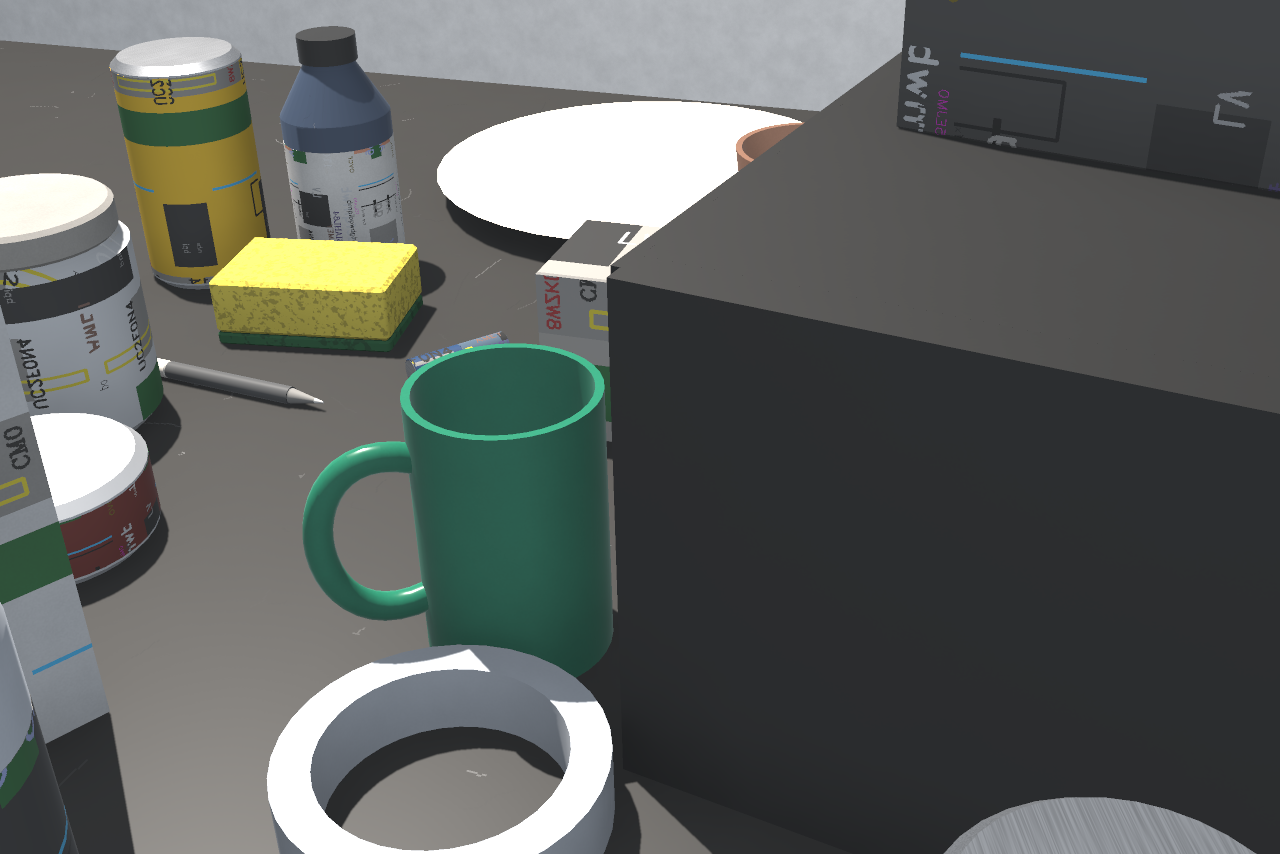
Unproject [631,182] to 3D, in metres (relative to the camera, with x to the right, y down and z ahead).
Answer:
(-0.005, -0.154, 0.887)

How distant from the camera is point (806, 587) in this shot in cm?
37.1

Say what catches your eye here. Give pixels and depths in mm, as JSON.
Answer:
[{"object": "mug", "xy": [491, 505], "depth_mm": 435}, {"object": "can", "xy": [190, 154], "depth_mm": 725}]

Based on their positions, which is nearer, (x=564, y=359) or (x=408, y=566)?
(x=564, y=359)

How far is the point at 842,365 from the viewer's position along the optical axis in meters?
0.335

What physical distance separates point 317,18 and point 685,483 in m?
3.931

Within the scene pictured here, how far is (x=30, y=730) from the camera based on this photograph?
0.957ft

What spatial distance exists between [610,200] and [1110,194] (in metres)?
0.488

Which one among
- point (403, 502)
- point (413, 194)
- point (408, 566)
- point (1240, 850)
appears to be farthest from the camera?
point (413, 194)

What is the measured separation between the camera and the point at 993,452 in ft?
1.069

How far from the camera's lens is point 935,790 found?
38.1 cm

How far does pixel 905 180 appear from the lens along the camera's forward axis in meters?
0.415

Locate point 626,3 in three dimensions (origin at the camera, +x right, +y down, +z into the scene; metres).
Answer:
(-0.035, -1.093, 3.625)

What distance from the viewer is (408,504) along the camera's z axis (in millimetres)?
574

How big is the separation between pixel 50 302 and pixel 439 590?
0.232m

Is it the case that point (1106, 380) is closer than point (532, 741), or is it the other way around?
point (1106, 380)

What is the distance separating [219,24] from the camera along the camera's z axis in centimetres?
414.7

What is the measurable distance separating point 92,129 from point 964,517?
0.861 metres
